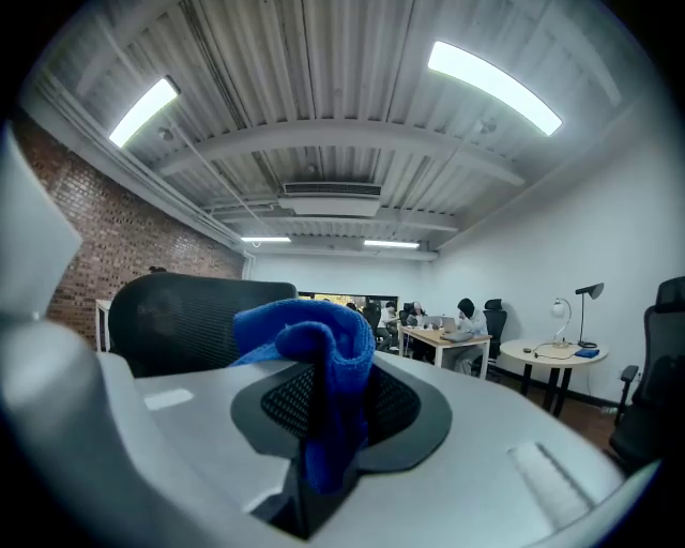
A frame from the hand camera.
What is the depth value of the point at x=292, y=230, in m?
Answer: 4.215 meters
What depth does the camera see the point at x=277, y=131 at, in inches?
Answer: 52.1 inches
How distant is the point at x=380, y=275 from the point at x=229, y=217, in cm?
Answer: 404.1 centimeters
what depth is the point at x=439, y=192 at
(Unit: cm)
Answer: 233.1 centimeters
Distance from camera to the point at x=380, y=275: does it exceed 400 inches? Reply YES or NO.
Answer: NO
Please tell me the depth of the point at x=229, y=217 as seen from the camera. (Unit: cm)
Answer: 297.8 centimeters
